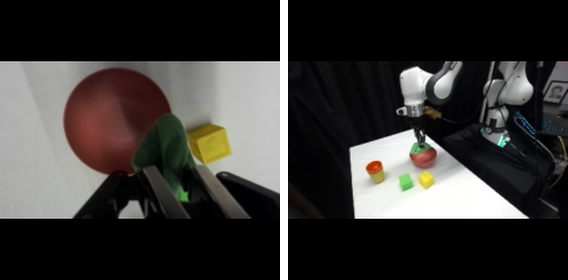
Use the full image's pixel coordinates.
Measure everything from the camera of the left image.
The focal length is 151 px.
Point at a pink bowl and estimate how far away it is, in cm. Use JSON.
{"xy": [113, 121], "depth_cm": 29.6}
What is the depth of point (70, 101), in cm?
23.3
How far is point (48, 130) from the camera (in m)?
0.296
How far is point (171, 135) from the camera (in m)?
0.133
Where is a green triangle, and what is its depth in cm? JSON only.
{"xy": [164, 146], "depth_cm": 13.0}
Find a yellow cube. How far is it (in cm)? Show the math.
Pixel: (210, 143)
Endpoints: (203, 125), (215, 160)
Size in the image = √((215 - 203)² + (160 - 125)²) = 37 px
True size ≈ 7.1 cm
Distance = focal length × true size / size in the image = 151 × 7.1 / 37 = 29.0 cm
